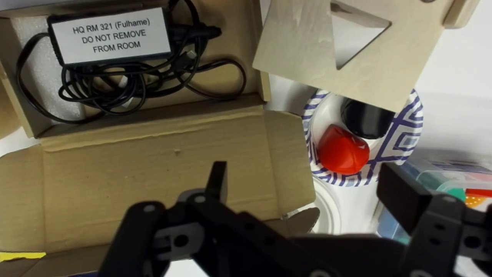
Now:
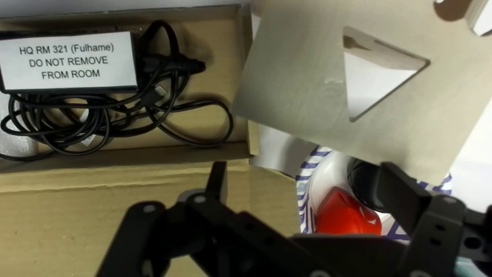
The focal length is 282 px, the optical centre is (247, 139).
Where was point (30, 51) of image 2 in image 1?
[82, 30]
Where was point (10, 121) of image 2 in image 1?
[64, 91]
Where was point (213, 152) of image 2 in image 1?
[234, 102]
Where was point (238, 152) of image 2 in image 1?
[254, 100]
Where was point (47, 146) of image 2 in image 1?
[96, 110]
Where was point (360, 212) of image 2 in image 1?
[352, 140]
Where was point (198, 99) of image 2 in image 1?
[214, 60]
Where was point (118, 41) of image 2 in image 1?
[152, 16]
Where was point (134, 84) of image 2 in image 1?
[169, 50]
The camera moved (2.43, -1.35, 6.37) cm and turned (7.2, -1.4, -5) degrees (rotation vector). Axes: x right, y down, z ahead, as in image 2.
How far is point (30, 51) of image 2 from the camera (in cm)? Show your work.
Same point in image 1: (82, 30)
Lens distortion: small
Corrected for the turn = (82, 30) rotated by (-7.2, 1.4, 5) degrees = (106, 57)
Shift in x = 106 - 30 = 76 px
Pixels from centre = 106 - 247 = -141 px
Depth = (focal length * move right - pixels from centre * move ahead) / shift = (282 * 2.43 - (-141) * 6.37) / 76 = (685.26 - (-898.17)) / 76 = 1583.43 / 76 = 20.8 cm
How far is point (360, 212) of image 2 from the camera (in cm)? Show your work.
Same point in image 1: (352, 140)
Lens distortion: small
Corrected for the turn = (352, 140) rotated by (-7.2, 1.4, 5) degrees = (359, 185)
Shift in y = 185 - 212 = -27 px
Pixels from centre = 185 - 139 = 46 px
Depth = (focal length * move down - pixels from centre * move ahead) / shift = (282 * (-1.35) - 46 * 6.37) / (-27) = (-380.7 - 293.02) / (-27) = -673.72 / (-27) = 25.0 cm
